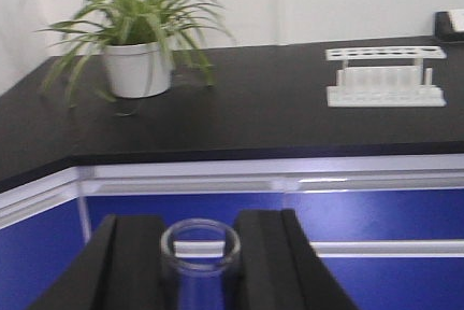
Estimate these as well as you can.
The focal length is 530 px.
The real width of the white pot at pixel (138,69) is roughly 143 mm.
The distance from the camera to the white pot at pixel (138,69) is 1181 mm.
